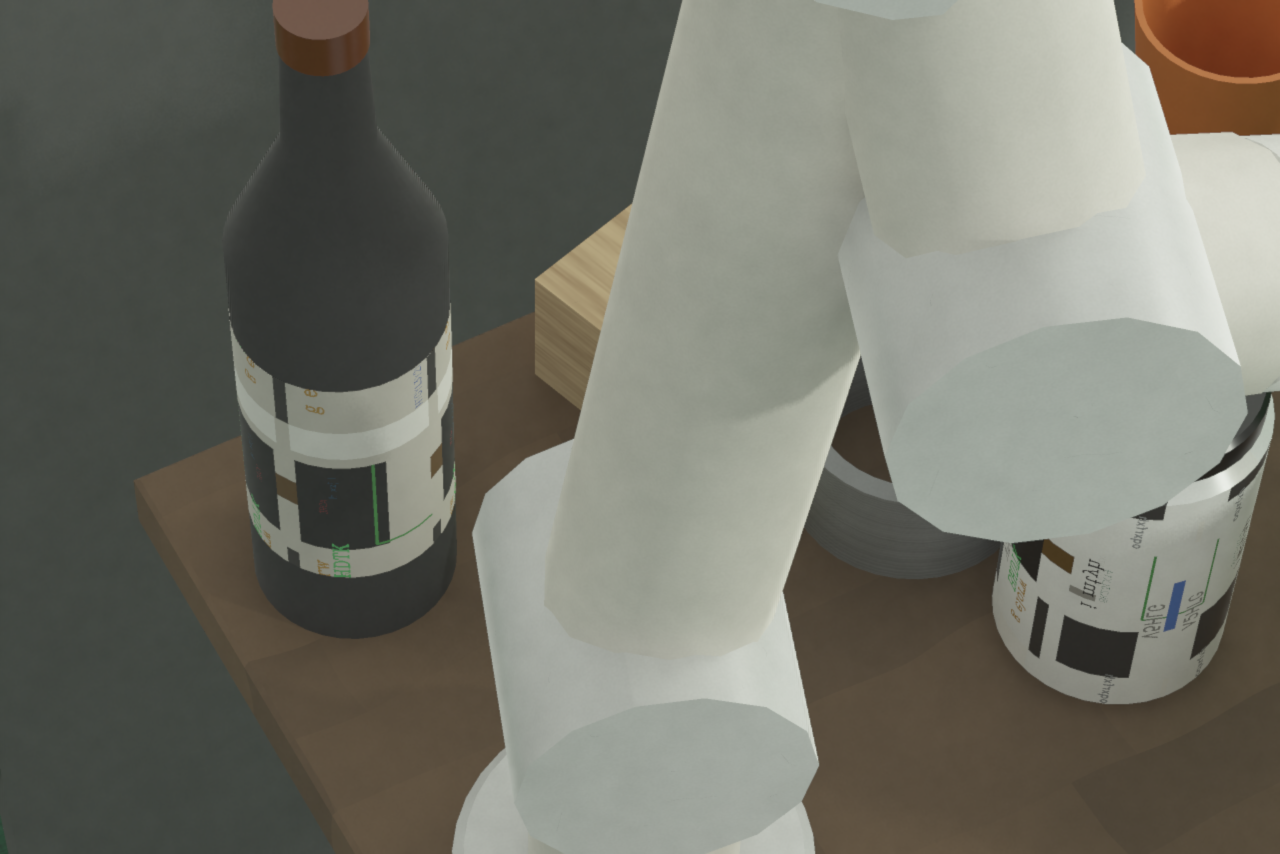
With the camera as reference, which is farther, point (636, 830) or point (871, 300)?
point (636, 830)

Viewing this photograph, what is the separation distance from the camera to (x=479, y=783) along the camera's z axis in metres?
1.381

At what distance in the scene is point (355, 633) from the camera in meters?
1.453

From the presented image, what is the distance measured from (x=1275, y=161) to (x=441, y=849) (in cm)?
46.8

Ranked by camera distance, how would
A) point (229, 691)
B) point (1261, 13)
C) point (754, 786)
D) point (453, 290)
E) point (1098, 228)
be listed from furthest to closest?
point (229, 691)
point (453, 290)
point (1261, 13)
point (754, 786)
point (1098, 228)

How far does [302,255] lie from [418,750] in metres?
0.220

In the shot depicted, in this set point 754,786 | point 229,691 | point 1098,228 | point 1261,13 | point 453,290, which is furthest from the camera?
point 229,691

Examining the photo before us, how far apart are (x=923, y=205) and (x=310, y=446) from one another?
40.8 centimetres

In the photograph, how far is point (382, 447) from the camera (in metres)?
1.366

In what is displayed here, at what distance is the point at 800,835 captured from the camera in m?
1.369

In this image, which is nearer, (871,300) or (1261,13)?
(871,300)

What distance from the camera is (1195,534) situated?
4.456 feet

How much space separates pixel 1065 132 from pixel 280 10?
1.098ft

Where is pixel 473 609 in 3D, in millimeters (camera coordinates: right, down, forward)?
(-62, 68, 1465)

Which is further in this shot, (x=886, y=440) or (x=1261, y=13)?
(x=1261, y=13)

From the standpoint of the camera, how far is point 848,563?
1481 millimetres

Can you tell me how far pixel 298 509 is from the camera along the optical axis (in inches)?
54.98

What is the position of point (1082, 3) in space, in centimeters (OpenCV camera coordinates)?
(10.9, -10.5, 97.7)

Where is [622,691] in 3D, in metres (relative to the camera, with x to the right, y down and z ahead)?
(-0.005, 0.080, 1.199)

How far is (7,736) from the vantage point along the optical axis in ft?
6.726

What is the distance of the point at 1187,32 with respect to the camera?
1.589 metres

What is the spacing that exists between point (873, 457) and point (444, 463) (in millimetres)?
189

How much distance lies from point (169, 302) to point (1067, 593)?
60.1 centimetres
